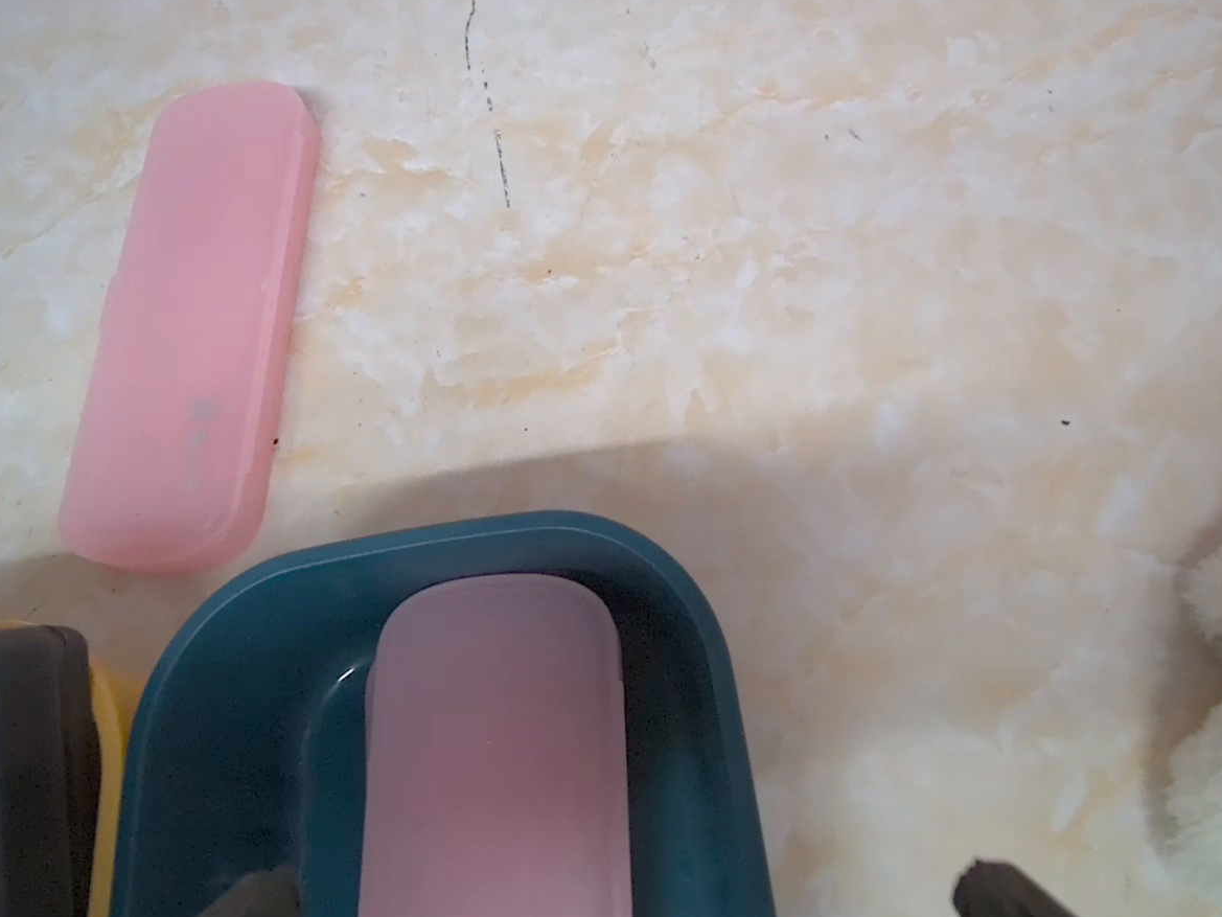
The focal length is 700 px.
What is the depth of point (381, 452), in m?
0.29
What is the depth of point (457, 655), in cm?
22.1
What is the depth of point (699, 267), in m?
0.30
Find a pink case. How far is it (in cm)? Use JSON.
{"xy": [169, 466], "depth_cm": 28.0}
